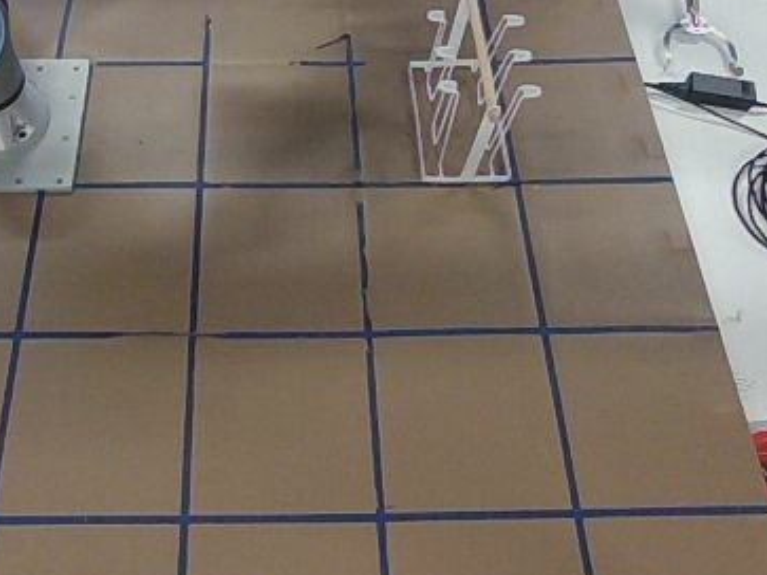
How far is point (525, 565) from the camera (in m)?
0.917
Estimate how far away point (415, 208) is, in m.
1.163
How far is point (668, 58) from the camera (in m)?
1.400
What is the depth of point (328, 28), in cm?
134.4
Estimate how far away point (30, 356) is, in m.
1.053
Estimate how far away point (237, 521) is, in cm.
94.8
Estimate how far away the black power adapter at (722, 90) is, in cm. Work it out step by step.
Opposite edges: (688, 84), (755, 95)
True span ≈ 11.3 cm
Span in the image = √((755 - 688)² + (95 - 84)²) = 68 px
Focal length ≈ 780 px
Distance from the camera = focal length × true span / span in the image = 780 × 11.3 / 68 = 129.6 cm
